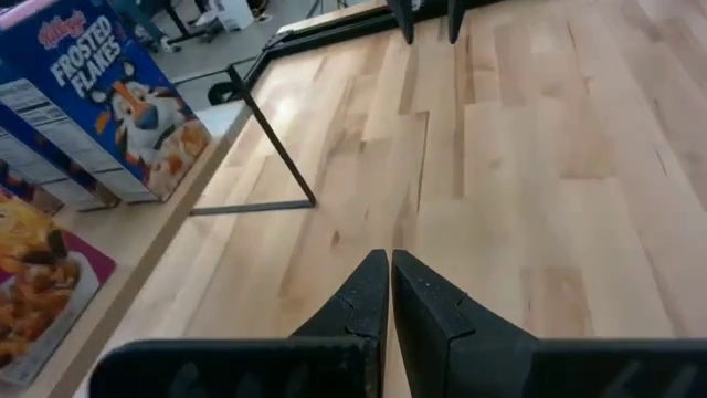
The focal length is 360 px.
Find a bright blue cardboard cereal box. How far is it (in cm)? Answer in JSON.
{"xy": [92, 93], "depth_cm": 20.7}
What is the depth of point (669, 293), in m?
0.245
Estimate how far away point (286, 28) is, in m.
0.879
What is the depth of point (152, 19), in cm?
455.6
